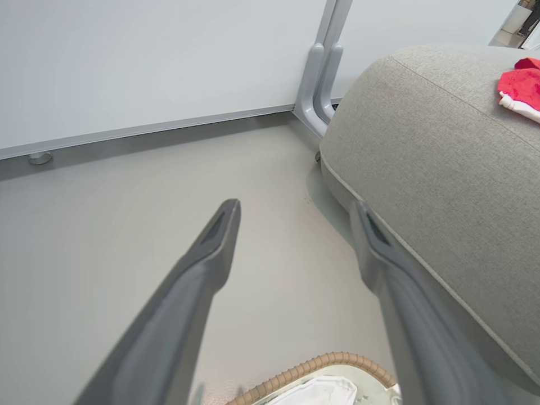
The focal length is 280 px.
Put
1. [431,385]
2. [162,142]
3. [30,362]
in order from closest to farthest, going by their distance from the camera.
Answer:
[431,385] → [30,362] → [162,142]

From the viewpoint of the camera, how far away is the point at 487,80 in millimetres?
366

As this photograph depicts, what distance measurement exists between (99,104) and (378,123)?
0.51 metres

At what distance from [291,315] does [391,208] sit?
249mm

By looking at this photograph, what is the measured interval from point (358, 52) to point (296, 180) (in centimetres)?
42.3

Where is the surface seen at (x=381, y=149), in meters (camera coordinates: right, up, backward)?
(0.184, 0.088, -0.439)

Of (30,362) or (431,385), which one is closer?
(431,385)

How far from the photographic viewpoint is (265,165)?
0.71m

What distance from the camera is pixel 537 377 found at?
32.0cm

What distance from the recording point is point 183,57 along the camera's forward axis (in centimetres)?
54.5

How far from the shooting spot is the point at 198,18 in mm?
509

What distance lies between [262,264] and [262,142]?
1.291ft

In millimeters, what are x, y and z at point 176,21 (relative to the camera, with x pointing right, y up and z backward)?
(-165, 321, -495)

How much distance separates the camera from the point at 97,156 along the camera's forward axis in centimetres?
61.8

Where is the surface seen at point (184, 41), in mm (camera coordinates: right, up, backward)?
(-159, 302, -526)

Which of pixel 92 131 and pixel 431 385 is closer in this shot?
pixel 431 385

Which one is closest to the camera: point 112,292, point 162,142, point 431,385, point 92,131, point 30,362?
point 431,385

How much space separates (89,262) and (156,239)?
10.9 cm

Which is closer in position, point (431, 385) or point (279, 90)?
point (431, 385)

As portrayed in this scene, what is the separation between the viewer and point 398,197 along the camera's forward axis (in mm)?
431

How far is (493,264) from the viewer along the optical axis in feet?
1.10

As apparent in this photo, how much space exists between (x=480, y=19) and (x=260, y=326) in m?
1.32

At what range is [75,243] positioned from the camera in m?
0.47
